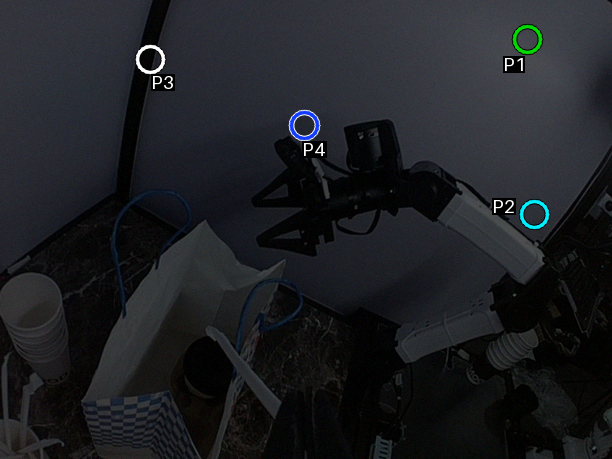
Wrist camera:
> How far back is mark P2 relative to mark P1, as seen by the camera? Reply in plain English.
Estimated 15.7 cm.
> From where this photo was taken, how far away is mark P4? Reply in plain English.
Estimated at 64.5 cm.
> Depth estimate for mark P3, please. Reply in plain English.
63.8 cm.
